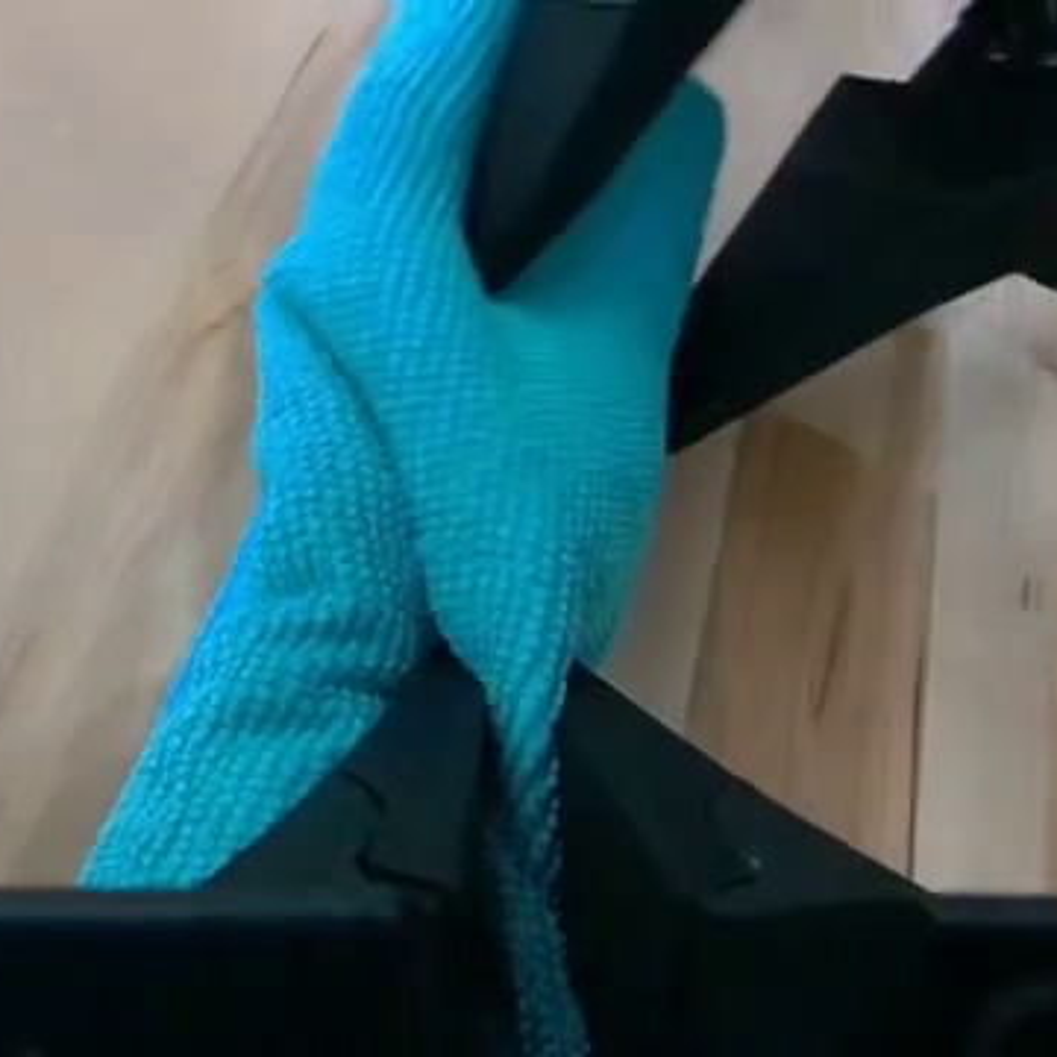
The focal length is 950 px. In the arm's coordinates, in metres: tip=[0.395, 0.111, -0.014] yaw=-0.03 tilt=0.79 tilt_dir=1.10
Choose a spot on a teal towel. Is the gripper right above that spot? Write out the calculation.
Teal towel: at (456, 500)
Where the gripper would land: (488, 715)
Error right in the picture ≈ -0.011 m
Error up in the picture ≈ 0.022 m
Picture right, in the arm's axes = (cos(yaw), sin(yaw)) = (cos(-0.03), sin(-0.03)) = (1.000, -0.030)
Picture up, in the arm's axes = (-sin(yaw), cos(yaw)) = (0.030, 1.000)
Move = error right * picture right + error up * picture up = -0.011 * (1.000, -0.030) + 0.022 * (0.030, 1.000) = (-0.010, 0.022) m
Target = tip + move = (0.395, 0.111) + (-0.010, 0.022) = (0.385, 0.133) m
Length of the move = sqrt((-0.010)^2 + 0.022^2) = 0.024 m
Lined up (within 0.02 m)? 0.024 >= 0.02, so no
